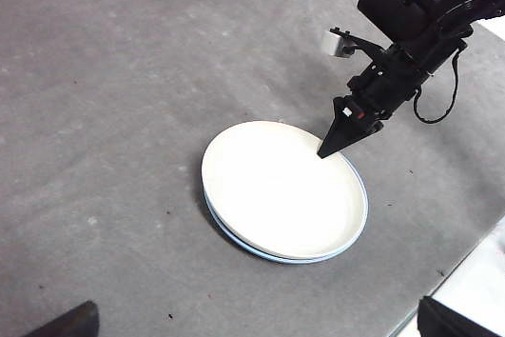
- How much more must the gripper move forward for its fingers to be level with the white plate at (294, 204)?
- I'd say 15.2 in.
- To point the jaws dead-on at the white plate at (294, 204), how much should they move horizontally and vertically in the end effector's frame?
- It's 1.6 in right and 4.3 in down in the gripper's frame.
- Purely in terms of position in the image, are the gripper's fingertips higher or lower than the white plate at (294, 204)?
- The gripper's fingertips are lower in the image.
